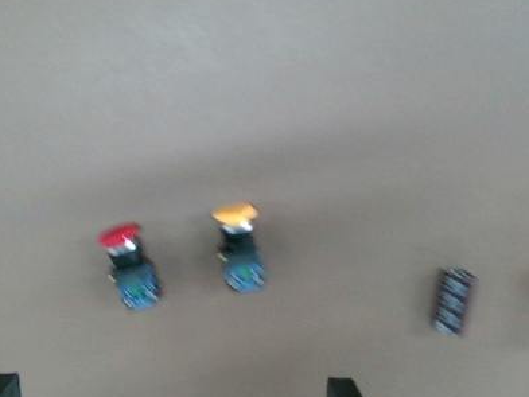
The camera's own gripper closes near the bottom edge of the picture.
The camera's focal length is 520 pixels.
Q: How much further along its pointing direction must the tool tip go to reach the level of the red cap at (121, 233) (m)? Roughly is fine.
A: 0.34
Q: Determine the left-right offset of the red cap at (121, 233) from the fingertips. Measure in m. Roughly is fine. Use signs: + is right.
A: -0.07
